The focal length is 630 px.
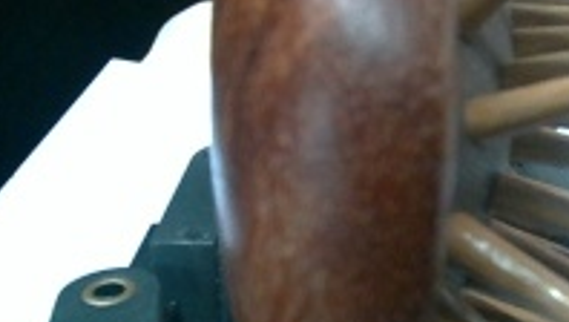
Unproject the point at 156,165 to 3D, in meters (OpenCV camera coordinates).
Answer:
(-0.084, 0.003, 0.417)

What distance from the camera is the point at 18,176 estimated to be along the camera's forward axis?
0.48 meters

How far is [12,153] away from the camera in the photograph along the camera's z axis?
1180mm

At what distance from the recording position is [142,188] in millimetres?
407

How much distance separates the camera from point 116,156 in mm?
441

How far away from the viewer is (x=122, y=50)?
1.32m

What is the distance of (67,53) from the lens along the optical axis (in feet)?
3.99

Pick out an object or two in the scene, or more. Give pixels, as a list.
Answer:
- hairbrush (337, 145)

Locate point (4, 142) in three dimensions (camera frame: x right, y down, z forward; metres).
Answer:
(-0.509, -0.034, 1.161)

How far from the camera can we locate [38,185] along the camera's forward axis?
0.46 meters

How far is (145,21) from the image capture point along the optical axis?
1337mm
